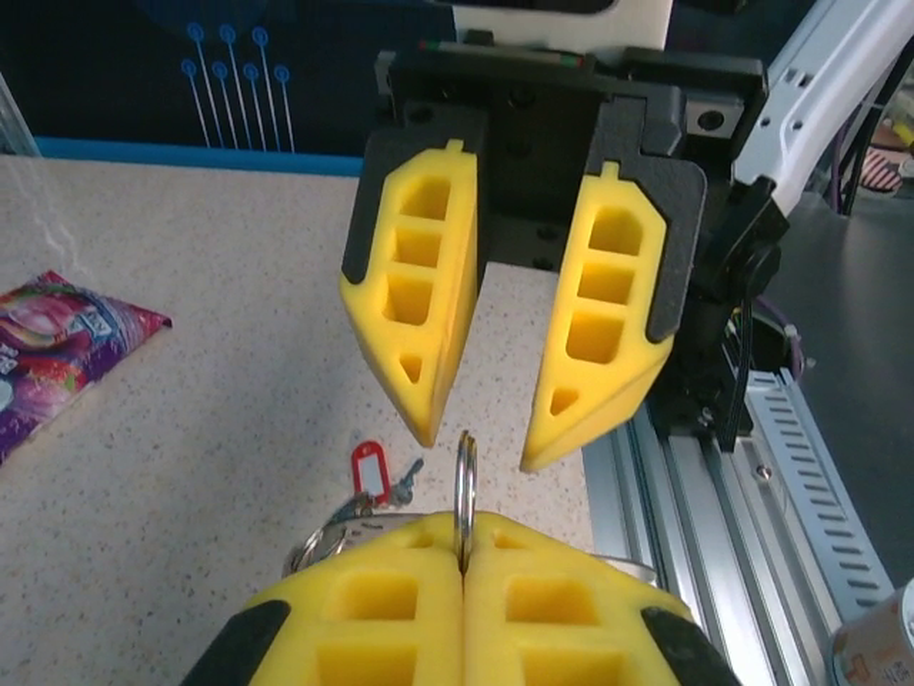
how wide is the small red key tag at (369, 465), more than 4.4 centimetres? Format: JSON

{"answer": false}

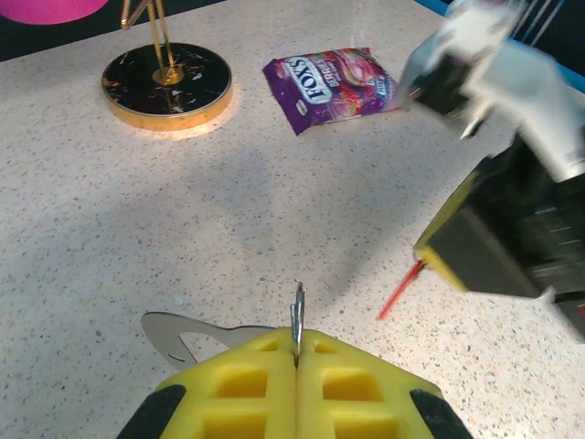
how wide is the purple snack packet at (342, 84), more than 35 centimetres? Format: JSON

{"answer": false}

